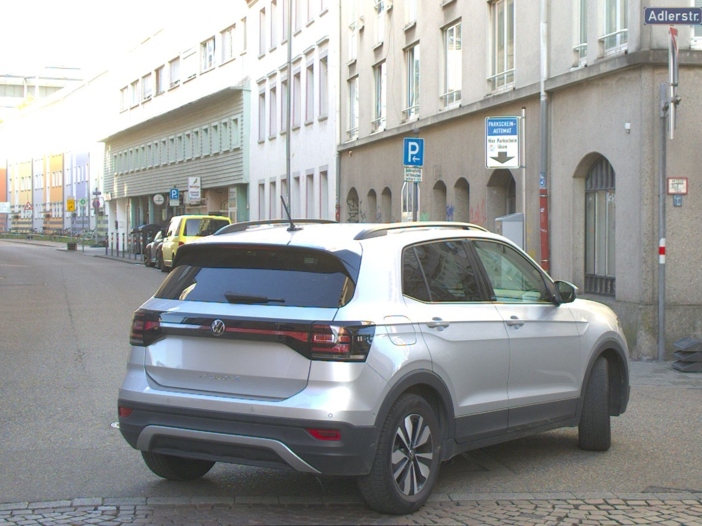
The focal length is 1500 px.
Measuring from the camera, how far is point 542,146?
73.9 ft

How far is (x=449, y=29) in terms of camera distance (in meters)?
28.5

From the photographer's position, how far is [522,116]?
21943 mm

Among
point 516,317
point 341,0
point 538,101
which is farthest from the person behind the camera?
point 341,0

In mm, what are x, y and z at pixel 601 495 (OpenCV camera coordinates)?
(1477, 1362, 8878)

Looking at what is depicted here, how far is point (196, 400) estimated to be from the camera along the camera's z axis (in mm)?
8055

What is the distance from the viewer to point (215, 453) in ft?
26.3

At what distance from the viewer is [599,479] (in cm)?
932

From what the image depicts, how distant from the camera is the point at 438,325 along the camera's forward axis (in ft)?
27.2

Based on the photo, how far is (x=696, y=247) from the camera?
18.0 m

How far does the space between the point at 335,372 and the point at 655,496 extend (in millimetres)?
2309

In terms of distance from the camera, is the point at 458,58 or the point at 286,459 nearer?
the point at 286,459

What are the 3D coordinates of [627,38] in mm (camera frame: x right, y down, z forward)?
(3477, -2808, 18964)

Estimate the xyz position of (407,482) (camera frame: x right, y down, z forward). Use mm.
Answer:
(300, 1152, 7953)

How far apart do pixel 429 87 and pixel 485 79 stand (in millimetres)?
4991

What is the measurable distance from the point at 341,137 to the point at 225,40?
2171cm

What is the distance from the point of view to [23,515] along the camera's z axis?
8.25m

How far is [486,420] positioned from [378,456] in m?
1.14

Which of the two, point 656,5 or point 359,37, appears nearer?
point 656,5

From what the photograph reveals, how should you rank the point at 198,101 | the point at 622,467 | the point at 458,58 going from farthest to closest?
1. the point at 198,101
2. the point at 458,58
3. the point at 622,467

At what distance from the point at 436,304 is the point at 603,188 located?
1238cm

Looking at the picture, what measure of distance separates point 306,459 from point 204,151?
5746 centimetres

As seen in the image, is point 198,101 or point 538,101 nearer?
point 538,101
